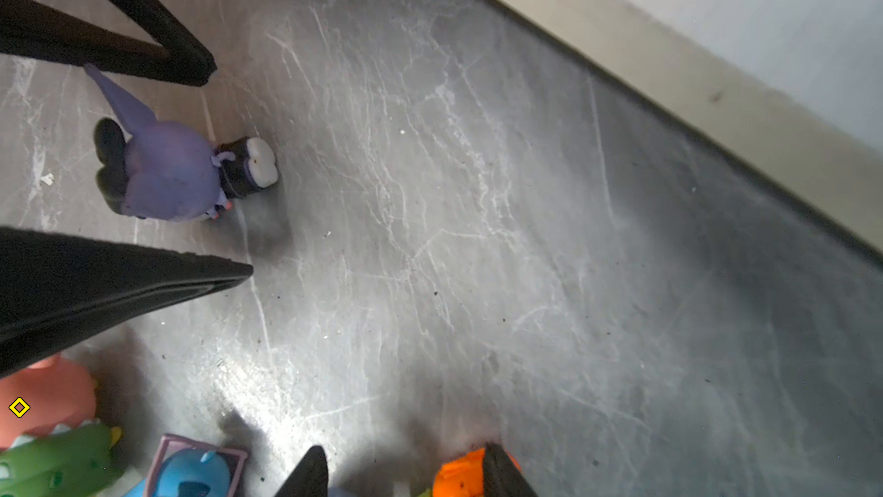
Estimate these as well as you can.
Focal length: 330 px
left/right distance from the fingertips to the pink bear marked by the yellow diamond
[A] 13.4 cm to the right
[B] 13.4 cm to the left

[B] 13.4 cm to the left

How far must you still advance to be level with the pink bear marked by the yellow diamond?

2.3 cm

